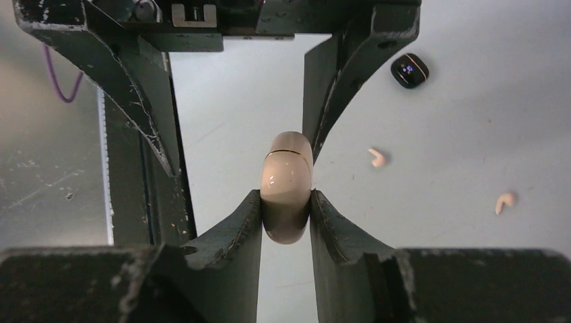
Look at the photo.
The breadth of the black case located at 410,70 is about 0.043 meters.
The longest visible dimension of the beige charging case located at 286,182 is 0.054 meters.
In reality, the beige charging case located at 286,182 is 0.022 meters wide.
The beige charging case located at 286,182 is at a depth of 0.122 meters.
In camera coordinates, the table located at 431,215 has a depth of 0.393 meters.
